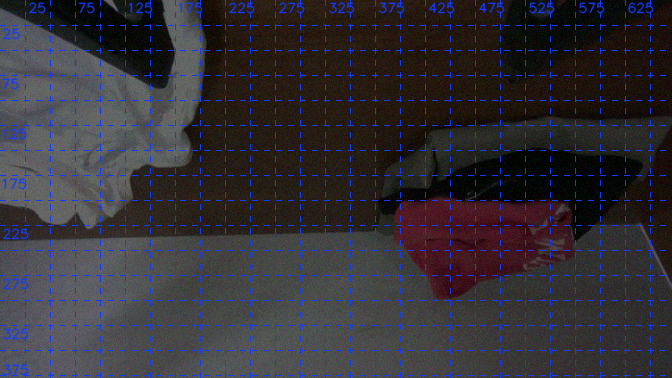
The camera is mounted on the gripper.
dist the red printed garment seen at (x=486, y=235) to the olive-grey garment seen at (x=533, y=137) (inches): 5
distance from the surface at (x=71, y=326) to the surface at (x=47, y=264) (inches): 5
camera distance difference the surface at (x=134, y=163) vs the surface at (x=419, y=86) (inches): 4
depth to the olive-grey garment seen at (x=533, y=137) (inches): 15
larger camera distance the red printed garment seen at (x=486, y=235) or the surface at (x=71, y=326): surface at (x=71, y=326)
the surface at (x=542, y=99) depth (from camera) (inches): 13
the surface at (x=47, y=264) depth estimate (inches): 24
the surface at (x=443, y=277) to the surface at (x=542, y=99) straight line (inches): 10
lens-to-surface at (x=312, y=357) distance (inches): 21
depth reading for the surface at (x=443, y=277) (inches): 19
